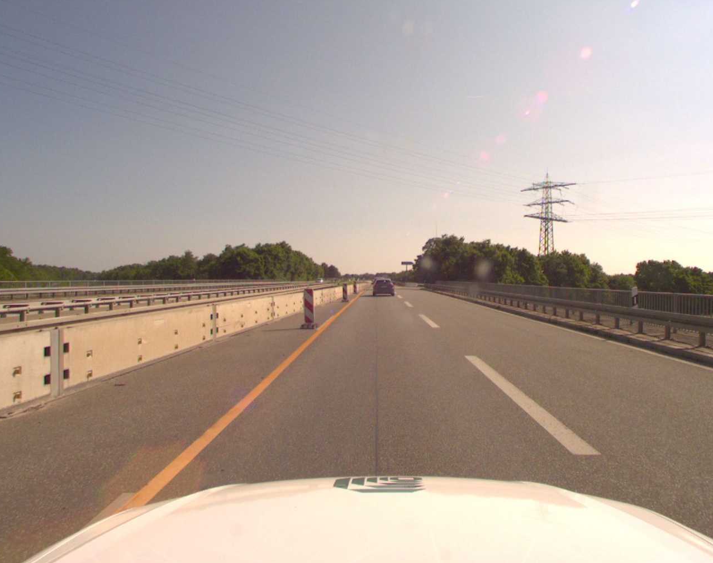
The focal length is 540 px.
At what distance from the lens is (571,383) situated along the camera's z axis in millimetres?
7559

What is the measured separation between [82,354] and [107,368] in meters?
0.71

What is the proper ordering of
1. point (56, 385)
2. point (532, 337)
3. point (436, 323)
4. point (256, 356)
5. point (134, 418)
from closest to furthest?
1. point (134, 418)
2. point (56, 385)
3. point (256, 356)
4. point (532, 337)
5. point (436, 323)

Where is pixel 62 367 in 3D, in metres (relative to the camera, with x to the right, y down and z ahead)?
(-3.79, 1.09, 7.16)

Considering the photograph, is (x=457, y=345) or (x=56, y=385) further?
(x=457, y=345)

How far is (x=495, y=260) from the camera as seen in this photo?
6171cm

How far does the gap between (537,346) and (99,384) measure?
8.56m

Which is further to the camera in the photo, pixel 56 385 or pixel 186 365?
pixel 186 365

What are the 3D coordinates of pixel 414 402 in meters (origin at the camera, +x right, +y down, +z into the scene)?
(0.71, 1.42, 6.49)

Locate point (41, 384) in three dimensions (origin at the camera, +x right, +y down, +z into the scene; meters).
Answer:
(-3.84, 1.24, 6.78)

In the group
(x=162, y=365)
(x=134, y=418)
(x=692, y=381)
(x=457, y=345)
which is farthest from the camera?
(x=457, y=345)

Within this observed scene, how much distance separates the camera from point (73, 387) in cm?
735

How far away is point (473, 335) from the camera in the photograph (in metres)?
13.9

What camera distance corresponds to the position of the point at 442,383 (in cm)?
761

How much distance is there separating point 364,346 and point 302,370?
316 cm

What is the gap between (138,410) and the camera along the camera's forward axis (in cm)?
628

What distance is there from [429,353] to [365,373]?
2.54 m

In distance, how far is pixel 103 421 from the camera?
19.2 ft

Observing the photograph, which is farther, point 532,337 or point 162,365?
point 532,337

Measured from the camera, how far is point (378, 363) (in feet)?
31.1

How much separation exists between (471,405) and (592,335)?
8.73 metres

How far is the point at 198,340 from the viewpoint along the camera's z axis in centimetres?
1192

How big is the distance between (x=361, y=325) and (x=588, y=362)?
8.55 metres
